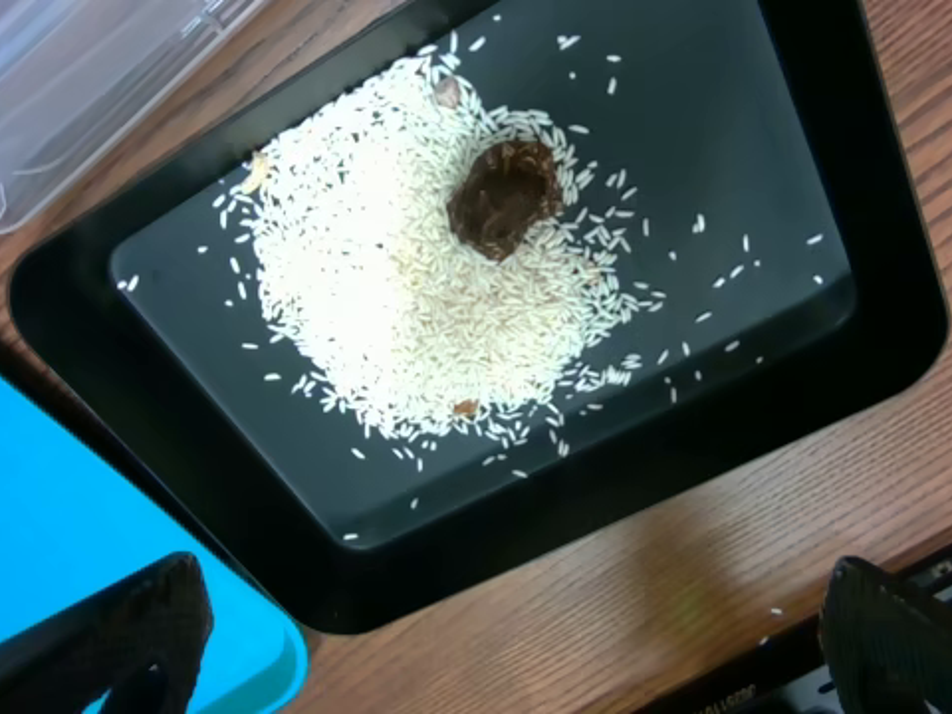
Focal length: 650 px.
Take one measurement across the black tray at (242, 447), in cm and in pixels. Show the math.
Actual size ≈ 27.3 cm
Edge pixels: (120, 437), (884, 94)
Size in pixels = √((884 - 120)² + (437 - 94)²) = 837 px
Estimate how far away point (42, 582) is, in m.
0.30
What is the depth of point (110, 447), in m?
0.27
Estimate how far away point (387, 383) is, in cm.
26.1
